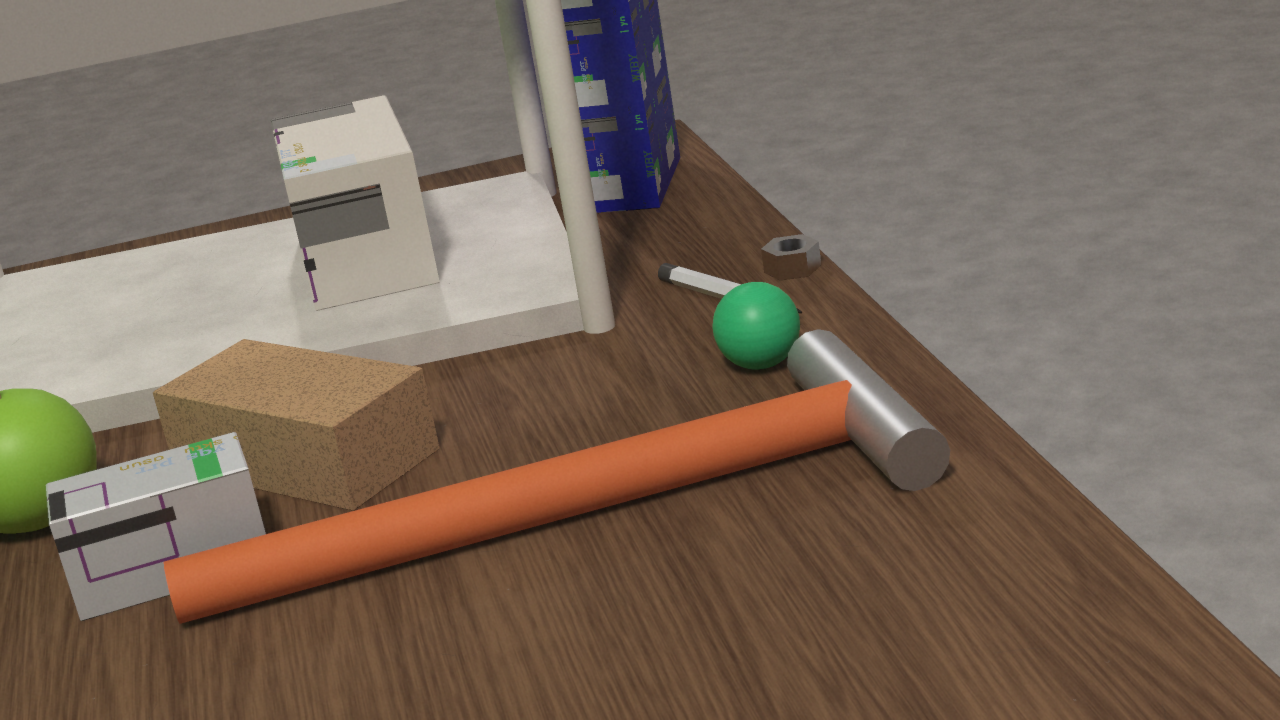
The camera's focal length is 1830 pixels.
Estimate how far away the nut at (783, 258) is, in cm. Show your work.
Real size ≈ 2.8 cm
Endpoints: (763, 261), (819, 253)
Apparent size = √((819 − 763)² + (261 − 253)²) = 57 px
Distance from the camera = focal length × real size ÷ apparent size = 1830 × 2.8 ÷ 57 = 89.9 cm
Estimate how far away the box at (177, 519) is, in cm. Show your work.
Real size ≈ 7.7 cm
Endpoints: (59, 553), (255, 497)
Apparent size = √((255 − 59)² + (553 − 497)²) = 204 px
Distance from the camera = focal length × real size ÷ apparent size = 1830 × 7.7 ÷ 204 = 69.1 cm
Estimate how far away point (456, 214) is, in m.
1.047
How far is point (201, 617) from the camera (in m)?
0.702
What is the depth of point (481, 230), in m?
1.016
